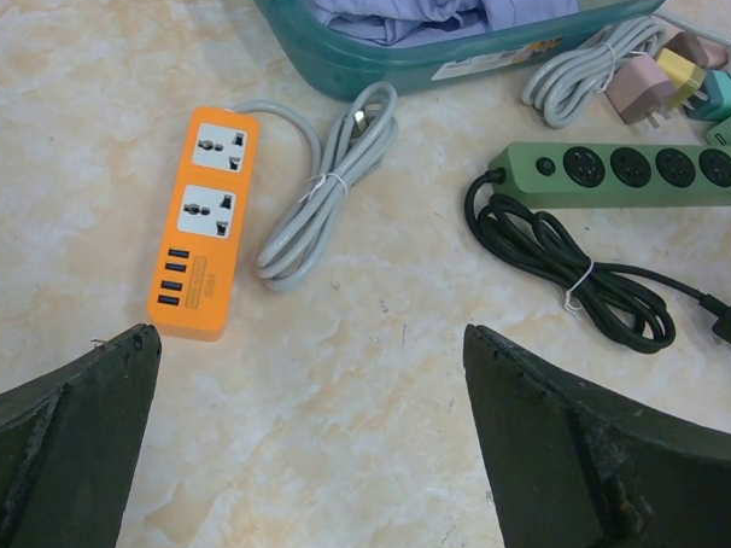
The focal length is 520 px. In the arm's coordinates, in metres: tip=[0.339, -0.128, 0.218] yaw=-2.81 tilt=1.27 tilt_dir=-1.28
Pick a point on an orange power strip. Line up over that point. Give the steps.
Orange power strip: at (193, 277)
Spot straight below the gripper: (265, 421)
Error right in the image ≈ -0.050 m
Error up in the image ≈ 0.082 m
Image right, in the arm's axes = (cos(yaw), sin(yaw)) = (cos(-2.81), sin(-2.81)) = (-0.946, -0.326)
Image up, in the arm's axes = (-sin(yaw), cos(yaw)) = (0.326, -0.946)
Move = error right × image right + error up × image up = -0.050 × (-0.946, -0.326) + 0.082 × (0.326, -0.946) = (0.074, -0.061) m
Goal = tip + move = (0.339, -0.128) + (0.074, -0.061) = (0.413, -0.189) m
Length of the move = √(0.074² + (-0.061)²) = 0.096 m
Lined up before moving (within 0.02 m)? 0.096 ≥ 0.02, so no
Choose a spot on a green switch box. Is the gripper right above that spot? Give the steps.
Green switch box: at (562, 174)
Spot straight below the gripper: (265, 421)
Error right in the image ≈ 0.226 m
Error up in the image ≈ 0.189 m
Image right, in the arm's axes = (cos(yaw), sin(yaw)) = (cos(-2.81), sin(-2.81)) = (-0.946, -0.326)
Image up, in the arm's axes = (-sin(yaw), cos(yaw)) = (0.326, -0.946)
Move = error right × image right + error up × image up = 0.226 × (-0.946, -0.326) + 0.189 × (0.326, -0.946) = (-0.152, -0.252) m
Goal = tip + move = (0.339, -0.128) + (-0.152, -0.252) = (0.187, -0.380) m
Length of the move = √((-0.152)² + (-0.252)²) = 0.294 m
Lined up (within 0.02 m)? 0.294 ≥ 0.02, so no
